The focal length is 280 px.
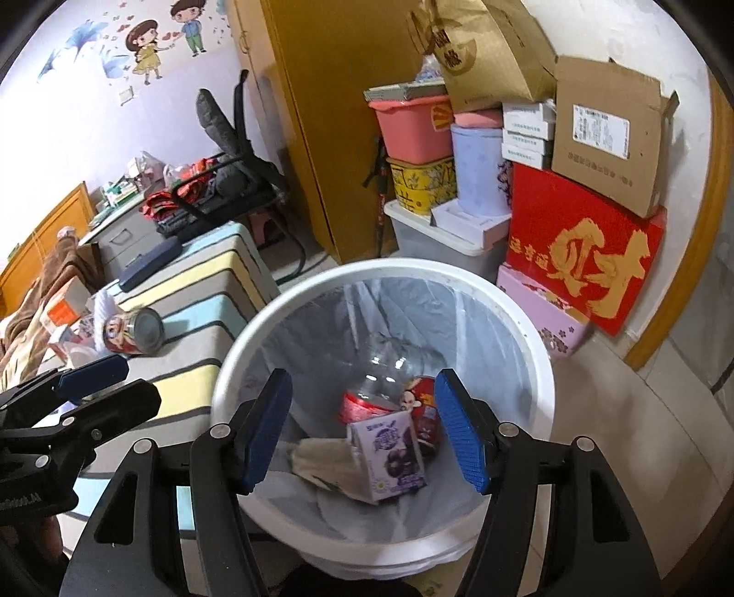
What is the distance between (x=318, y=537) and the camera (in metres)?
0.108

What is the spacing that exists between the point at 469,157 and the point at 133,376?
2.666 ft

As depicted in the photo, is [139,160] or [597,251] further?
[139,160]

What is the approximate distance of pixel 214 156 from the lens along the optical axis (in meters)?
1.024

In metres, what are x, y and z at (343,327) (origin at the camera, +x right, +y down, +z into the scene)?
(-0.016, 0.023, 0.287)

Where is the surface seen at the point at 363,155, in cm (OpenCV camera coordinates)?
(1.2, -49.1, 83.9)

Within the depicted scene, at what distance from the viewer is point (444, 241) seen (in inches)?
29.51

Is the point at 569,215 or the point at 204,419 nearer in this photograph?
the point at 204,419

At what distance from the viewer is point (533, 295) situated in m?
0.651

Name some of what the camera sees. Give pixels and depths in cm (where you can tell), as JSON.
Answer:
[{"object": "red can", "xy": [425, 409], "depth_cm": 25.8}, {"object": "purple milk carton", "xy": [390, 453], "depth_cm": 20.2}, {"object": "clear bottle", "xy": [386, 363]}, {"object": "red box", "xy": [583, 248], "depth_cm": 47.2}, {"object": "white trash bin", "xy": [542, 363], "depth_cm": 15.0}, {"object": "beige paper cup", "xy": [321, 459], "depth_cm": 22.6}]

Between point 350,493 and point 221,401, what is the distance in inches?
5.19

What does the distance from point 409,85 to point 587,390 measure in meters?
0.948

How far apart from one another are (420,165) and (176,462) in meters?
0.849

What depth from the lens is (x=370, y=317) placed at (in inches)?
11.30

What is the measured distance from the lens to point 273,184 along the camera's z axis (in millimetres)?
889

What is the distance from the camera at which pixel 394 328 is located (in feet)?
0.964

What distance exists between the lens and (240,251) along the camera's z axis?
390mm

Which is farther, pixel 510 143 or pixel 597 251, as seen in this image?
pixel 510 143
